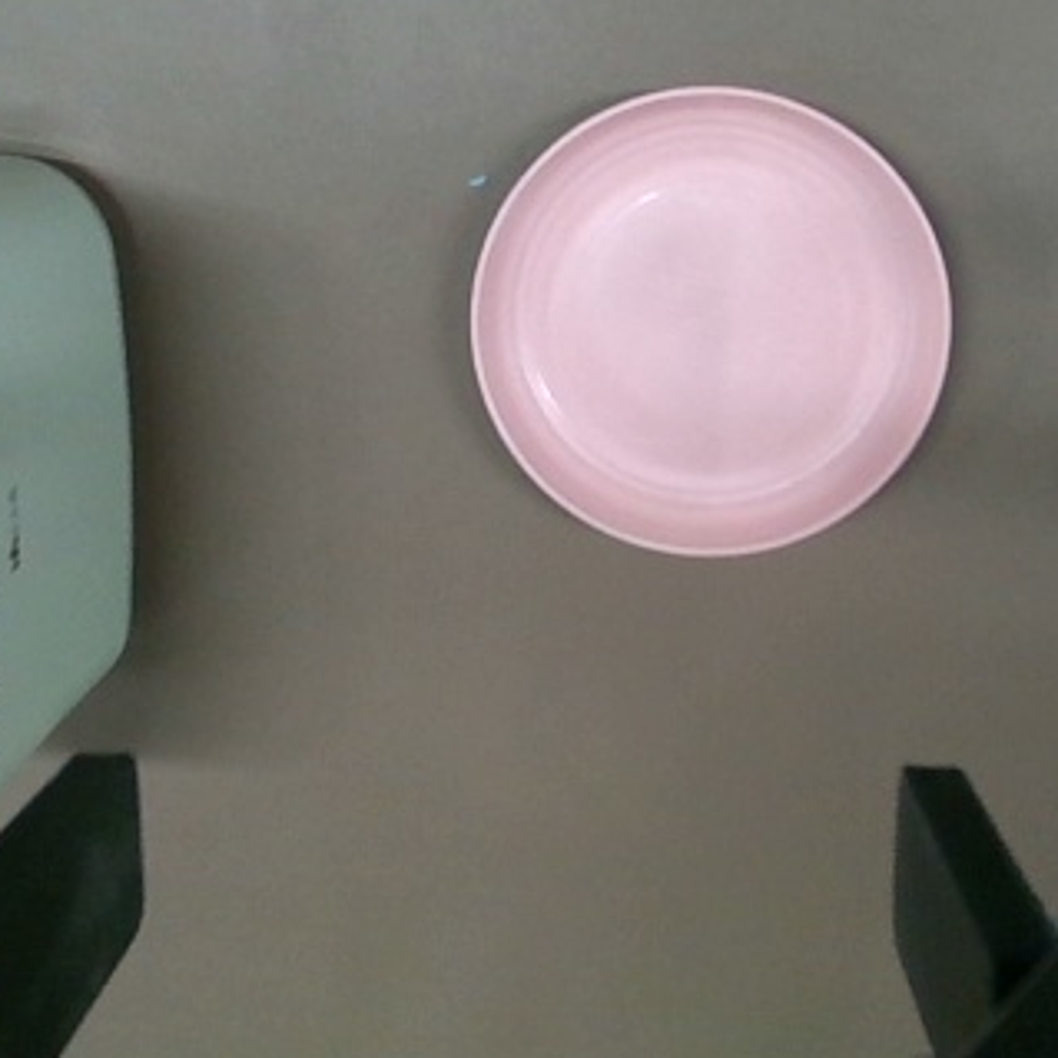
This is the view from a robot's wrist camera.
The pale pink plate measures 7.9 inches across.
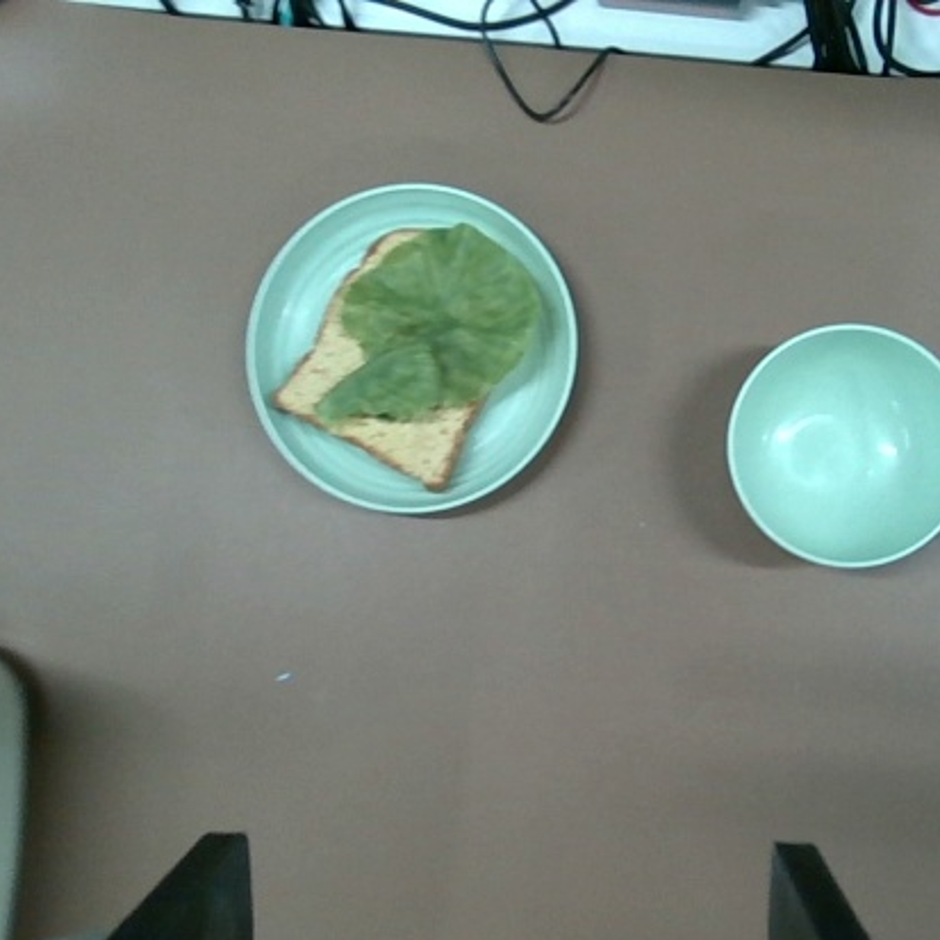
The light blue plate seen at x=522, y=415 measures 7.9 inches across.
